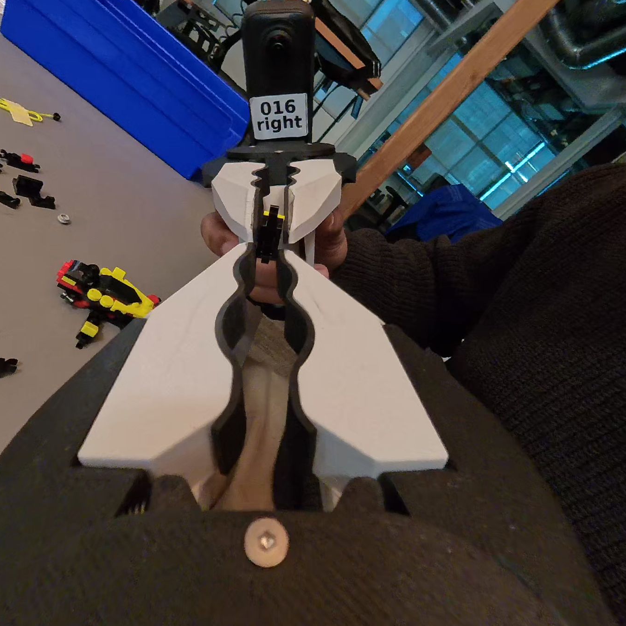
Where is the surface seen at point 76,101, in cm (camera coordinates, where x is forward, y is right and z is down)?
(39.6, -28.2, -25.2)

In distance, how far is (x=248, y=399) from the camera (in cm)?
29.1

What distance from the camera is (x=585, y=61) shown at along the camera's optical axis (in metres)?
3.21

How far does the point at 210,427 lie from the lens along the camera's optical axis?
2.72 inches

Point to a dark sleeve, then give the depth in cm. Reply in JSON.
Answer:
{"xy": [550, 324], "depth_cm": 27.2}

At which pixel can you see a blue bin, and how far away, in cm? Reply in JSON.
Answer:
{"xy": [116, 54], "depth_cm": 38.4}

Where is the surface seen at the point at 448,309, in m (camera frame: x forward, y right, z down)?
(0.418, 0.140, -0.006)

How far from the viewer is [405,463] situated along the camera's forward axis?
0.07m

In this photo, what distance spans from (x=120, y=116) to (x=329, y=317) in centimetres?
47.7

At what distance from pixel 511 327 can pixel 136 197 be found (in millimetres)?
356

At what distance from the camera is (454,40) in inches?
174.10

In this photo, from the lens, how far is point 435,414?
7.7 centimetres

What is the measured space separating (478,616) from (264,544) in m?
0.03

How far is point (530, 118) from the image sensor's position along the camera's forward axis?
505.1 centimetres

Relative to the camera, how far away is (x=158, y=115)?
42.3cm
